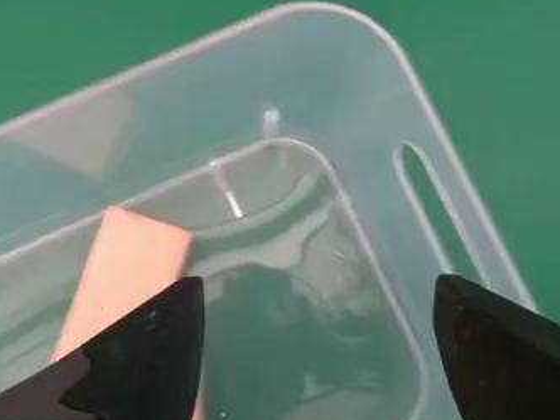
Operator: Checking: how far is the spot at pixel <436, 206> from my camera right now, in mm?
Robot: 211 millimeters
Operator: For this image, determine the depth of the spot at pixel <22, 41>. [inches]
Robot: 8.3 inches
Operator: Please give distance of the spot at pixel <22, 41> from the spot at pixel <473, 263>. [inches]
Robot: 7.7 inches
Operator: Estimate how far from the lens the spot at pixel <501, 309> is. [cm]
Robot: 8.7 centimeters
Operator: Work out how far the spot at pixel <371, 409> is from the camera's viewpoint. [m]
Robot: 0.199 meters
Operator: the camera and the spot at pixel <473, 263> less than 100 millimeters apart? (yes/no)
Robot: no
